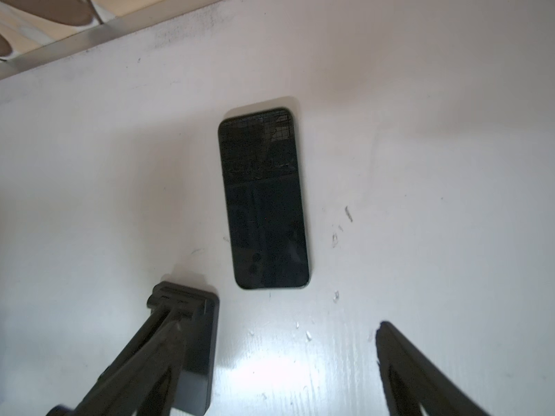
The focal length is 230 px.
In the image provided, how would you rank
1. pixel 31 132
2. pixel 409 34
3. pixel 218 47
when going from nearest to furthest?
pixel 409 34 < pixel 218 47 < pixel 31 132

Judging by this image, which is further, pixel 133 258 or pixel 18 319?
pixel 18 319

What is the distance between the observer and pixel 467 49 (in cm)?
17.5

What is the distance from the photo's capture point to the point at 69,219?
0.860 ft

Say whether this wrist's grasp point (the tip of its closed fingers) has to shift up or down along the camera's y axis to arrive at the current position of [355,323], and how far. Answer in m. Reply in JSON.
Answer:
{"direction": "down", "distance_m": 0.044}

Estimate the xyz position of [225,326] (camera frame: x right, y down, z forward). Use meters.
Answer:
(-0.050, 0.107, 0.229)

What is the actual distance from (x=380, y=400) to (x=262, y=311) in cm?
12.0

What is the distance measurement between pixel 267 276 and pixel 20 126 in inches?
13.11

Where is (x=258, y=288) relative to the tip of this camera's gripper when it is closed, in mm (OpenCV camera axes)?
(-17, 19, 118)

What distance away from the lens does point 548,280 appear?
0.172 meters

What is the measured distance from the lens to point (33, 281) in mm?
278

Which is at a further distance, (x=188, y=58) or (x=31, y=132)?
(x=31, y=132)

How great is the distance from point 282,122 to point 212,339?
19.7cm

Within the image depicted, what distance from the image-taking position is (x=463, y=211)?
0.595 feet

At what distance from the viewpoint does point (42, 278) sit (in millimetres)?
275

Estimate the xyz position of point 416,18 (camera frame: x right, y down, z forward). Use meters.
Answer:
(0.109, -0.139, 0.181)

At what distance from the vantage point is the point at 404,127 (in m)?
0.187

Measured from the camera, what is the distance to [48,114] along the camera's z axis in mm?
262

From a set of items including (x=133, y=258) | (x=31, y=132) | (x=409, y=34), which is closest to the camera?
(x=409, y=34)

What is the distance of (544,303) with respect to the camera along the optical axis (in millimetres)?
174

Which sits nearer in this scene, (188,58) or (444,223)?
(444,223)

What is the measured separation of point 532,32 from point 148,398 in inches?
11.91

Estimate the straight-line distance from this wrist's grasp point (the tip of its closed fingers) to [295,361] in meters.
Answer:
0.145

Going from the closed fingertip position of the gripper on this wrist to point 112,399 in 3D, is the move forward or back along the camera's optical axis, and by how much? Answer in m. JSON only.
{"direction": "back", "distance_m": 0.036}

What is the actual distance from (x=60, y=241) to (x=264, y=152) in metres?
0.258

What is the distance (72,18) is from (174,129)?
16.6 cm

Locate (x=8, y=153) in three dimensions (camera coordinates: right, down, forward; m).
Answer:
(-0.322, -0.061, 0.277)
